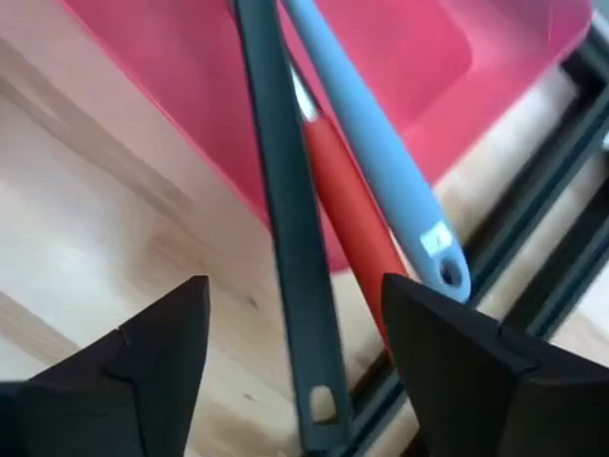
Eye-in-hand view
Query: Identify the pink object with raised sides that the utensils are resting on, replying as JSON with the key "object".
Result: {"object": "tray"}
Query: Which is nearest the camera out of the spot @ x=300, y=241 and the spot at pixel x=137, y=125?
Result: The spot @ x=300, y=241.
Query: Checking: how far is the spot @ x=300, y=241 from the spot at pixel x=552, y=199 in cm? No need to be exact.
Result: ~18 cm.
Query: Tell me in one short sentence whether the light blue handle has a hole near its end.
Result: Yes, the light blue handle has a hole near its end.
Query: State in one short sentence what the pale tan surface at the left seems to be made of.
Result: The pale tan surface seems to be made of wood.
